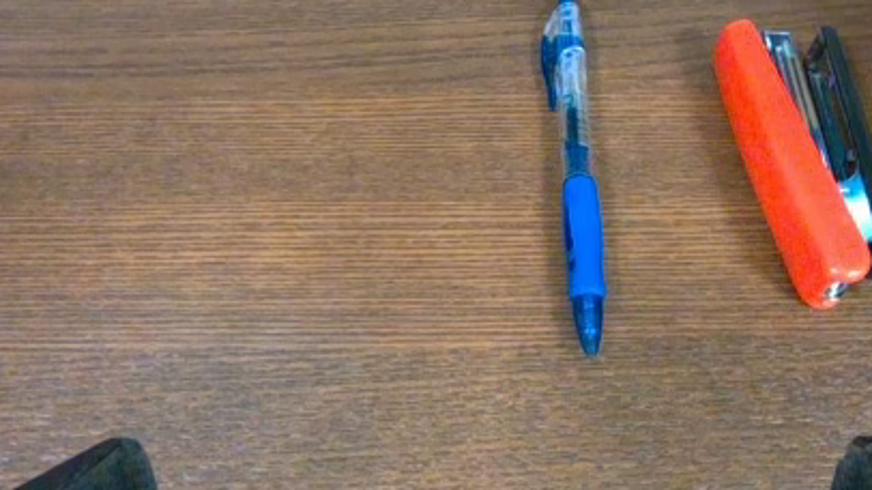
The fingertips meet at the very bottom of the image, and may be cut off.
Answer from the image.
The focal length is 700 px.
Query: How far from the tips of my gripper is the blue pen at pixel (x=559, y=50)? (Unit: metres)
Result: 0.186
